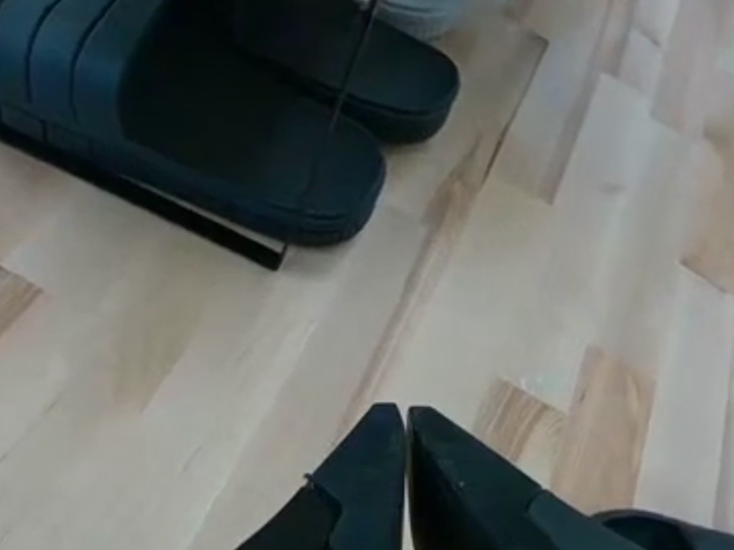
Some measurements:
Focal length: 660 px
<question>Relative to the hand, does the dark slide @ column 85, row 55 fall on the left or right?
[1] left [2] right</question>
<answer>1</answer>
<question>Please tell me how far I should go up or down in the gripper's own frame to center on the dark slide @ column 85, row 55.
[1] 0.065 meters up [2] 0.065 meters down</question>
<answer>1</answer>
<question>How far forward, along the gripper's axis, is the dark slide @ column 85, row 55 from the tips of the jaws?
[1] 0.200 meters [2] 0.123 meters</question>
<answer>1</answer>
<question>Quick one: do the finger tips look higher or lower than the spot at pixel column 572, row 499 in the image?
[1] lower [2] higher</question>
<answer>2</answer>
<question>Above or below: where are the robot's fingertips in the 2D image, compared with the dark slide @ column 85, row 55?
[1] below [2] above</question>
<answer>1</answer>
